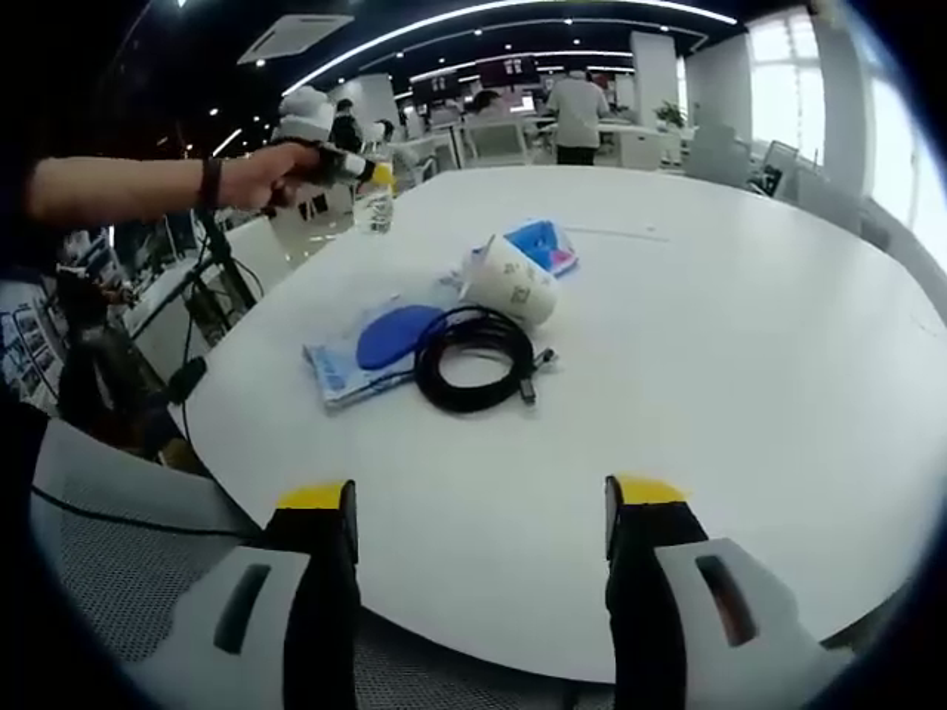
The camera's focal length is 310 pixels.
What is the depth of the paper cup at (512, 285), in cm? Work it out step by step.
True size ≈ 6.0 cm
Opposite edges: (502, 313), (525, 253)
Apparent size = √((525 - 502)² + (313 - 253)²) = 64 px
Distance = focal length · true size / apparent size = 310 · 6.0 / 64 = 29.1 cm
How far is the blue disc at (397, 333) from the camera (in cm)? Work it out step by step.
True size ≈ 10.5 cm
Opposite edges: (357, 358), (438, 309)
Apparent size = √((438 - 357)² + (358 - 309)²) = 95 px
Distance = focal length · true size / apparent size = 310 · 10.5 / 95 = 34.3 cm
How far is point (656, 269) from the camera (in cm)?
36.9
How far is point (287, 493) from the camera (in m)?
0.216
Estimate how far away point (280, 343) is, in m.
0.389
